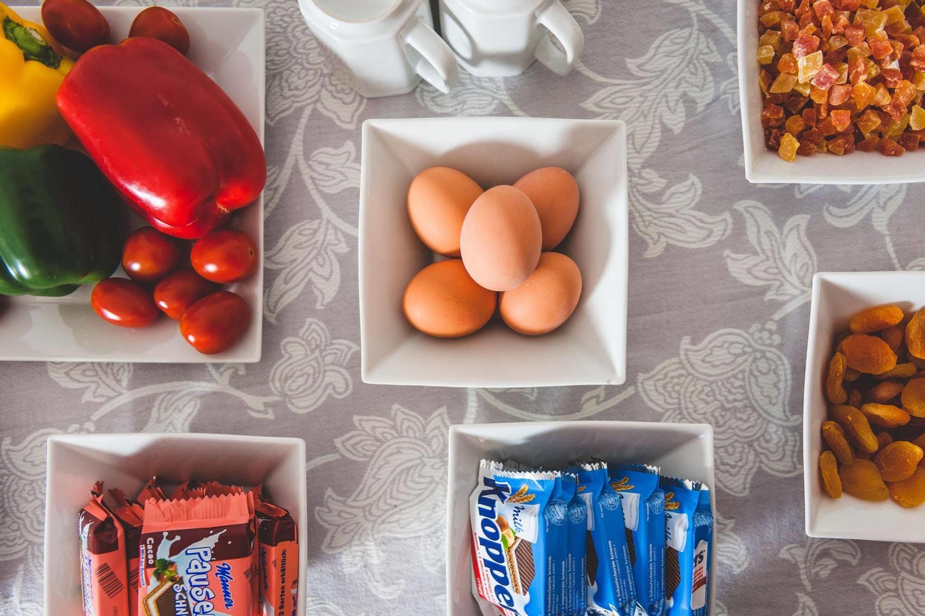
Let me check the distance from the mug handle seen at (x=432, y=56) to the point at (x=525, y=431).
214mm.

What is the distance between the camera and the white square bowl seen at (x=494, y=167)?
449mm.

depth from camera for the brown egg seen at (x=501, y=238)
396mm.

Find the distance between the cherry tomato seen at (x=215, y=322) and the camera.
465mm.

